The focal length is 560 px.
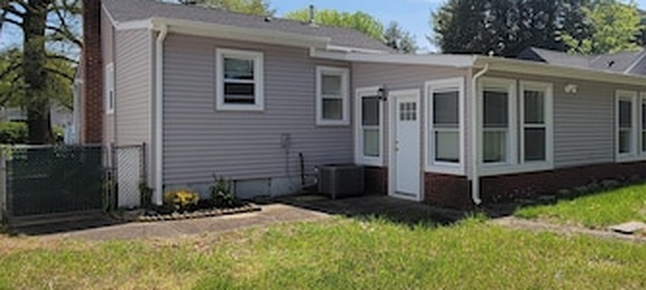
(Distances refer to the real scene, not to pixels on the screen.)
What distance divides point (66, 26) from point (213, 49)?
44.2ft

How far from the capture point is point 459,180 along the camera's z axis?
9.25 meters

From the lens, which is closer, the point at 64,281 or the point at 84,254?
the point at 64,281

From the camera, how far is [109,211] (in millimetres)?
10043

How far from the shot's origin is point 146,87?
10.3 meters

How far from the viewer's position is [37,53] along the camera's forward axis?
68.4ft

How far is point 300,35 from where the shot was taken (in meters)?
11.1

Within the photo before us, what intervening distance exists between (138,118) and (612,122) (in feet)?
32.7

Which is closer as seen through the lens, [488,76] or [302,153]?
[488,76]

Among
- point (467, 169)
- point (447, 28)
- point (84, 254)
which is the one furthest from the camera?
point (447, 28)

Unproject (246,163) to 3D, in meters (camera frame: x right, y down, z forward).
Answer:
(-1.38, 0.33, 10.97)

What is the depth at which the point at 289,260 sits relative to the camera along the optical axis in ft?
20.2

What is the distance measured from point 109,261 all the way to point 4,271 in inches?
35.5

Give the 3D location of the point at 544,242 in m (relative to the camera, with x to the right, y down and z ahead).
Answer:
(2.63, 1.16, 6.40)

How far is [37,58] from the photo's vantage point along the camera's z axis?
68.5ft

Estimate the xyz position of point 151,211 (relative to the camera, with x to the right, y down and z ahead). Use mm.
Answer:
(-2738, 1079, 9858)

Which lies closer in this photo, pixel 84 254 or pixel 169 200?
pixel 84 254

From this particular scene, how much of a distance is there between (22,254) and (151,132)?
3.49 metres

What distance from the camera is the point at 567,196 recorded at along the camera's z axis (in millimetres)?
10203

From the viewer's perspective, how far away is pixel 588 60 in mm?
17059

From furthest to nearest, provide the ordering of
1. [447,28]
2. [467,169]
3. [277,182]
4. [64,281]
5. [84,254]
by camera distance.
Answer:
[447,28], [277,182], [467,169], [84,254], [64,281]

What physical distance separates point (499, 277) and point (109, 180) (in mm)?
7397

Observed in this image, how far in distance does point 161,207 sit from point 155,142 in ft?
3.65
